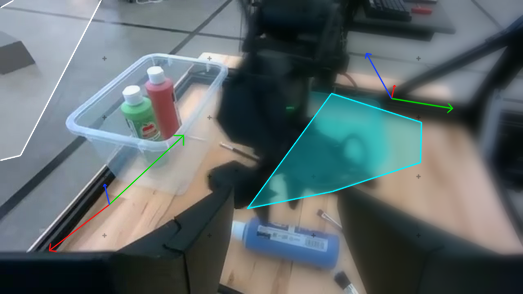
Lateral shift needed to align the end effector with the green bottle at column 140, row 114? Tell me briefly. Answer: Estimate: 216mm left.
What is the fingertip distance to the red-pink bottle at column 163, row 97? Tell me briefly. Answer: 433mm, roughly.
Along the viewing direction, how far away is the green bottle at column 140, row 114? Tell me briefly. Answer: Close to 440mm.
